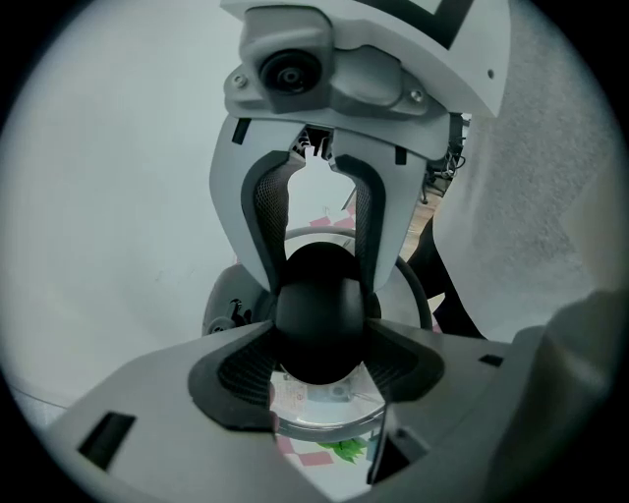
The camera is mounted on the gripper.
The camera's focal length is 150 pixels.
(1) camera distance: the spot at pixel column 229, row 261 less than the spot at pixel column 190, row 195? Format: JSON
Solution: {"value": false}
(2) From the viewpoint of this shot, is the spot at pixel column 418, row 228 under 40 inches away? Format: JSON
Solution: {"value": false}
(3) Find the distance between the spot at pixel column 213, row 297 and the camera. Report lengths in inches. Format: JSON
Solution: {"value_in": 4.9}
